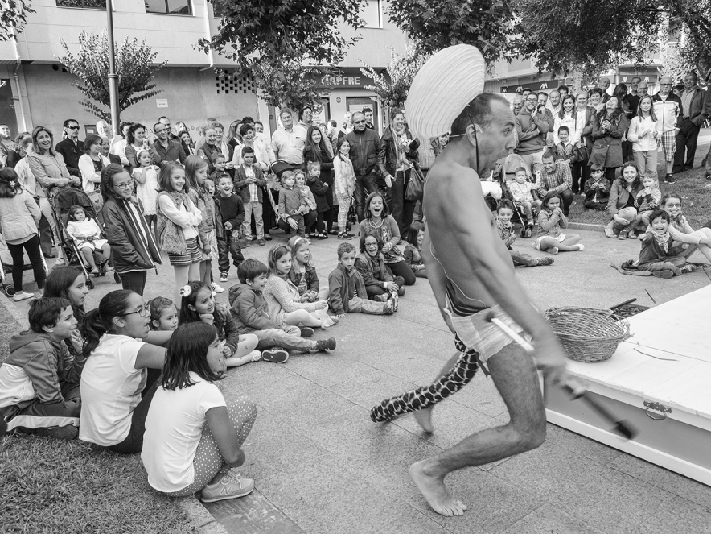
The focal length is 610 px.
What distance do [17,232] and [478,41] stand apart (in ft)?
33.5

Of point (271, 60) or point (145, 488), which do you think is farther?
point (271, 60)

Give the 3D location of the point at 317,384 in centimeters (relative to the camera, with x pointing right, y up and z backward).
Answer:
(-28, -86, -451)

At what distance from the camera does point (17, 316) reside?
6.23m

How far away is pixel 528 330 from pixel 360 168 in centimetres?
847

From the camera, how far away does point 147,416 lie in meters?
3.18

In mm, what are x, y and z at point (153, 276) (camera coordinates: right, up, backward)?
(-2735, -130, -8282)

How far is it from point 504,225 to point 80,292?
582 cm

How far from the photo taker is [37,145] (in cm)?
836

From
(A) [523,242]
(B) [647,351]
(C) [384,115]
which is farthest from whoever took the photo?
(C) [384,115]

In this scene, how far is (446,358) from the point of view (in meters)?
4.91

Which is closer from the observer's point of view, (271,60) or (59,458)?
(59,458)

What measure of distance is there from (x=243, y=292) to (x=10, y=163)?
5.47m

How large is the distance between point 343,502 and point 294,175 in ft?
24.0

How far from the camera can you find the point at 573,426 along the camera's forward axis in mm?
3589

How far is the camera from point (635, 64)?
15.8m

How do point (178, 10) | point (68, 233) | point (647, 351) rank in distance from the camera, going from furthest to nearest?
point (178, 10), point (68, 233), point (647, 351)

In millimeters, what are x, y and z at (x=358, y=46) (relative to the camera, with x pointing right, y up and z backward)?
(112, 8872, -24688)

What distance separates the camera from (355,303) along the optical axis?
20.6 feet

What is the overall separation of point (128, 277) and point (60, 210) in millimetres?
2901

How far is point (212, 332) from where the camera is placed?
304cm

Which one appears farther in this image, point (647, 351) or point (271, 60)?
point (271, 60)

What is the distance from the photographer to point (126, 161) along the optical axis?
933cm
